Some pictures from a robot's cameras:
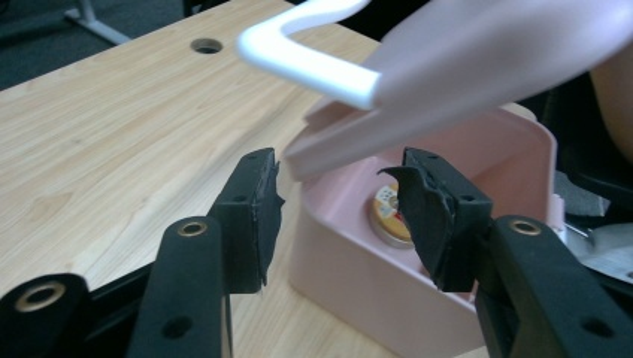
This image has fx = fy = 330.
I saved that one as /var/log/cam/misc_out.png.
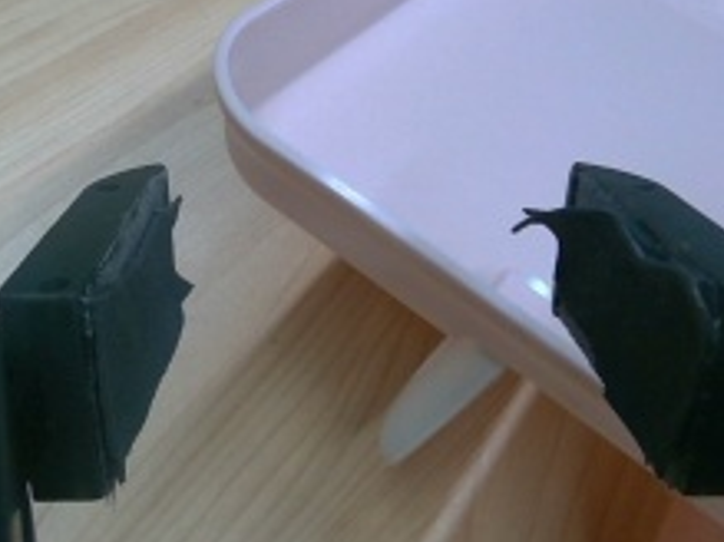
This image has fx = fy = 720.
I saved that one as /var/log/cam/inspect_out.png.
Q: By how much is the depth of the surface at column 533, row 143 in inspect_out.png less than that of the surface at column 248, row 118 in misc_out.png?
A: 22.8 centimetres
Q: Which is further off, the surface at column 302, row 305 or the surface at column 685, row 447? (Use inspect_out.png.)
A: The surface at column 302, row 305
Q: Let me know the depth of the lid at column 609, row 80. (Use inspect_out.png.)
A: 21.4 centimetres
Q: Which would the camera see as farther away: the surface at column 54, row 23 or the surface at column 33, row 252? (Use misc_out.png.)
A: The surface at column 54, row 23
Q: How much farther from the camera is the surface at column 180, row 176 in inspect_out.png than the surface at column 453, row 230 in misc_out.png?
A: 16.1 centimetres
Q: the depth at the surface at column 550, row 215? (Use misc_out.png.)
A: 22.7 centimetres
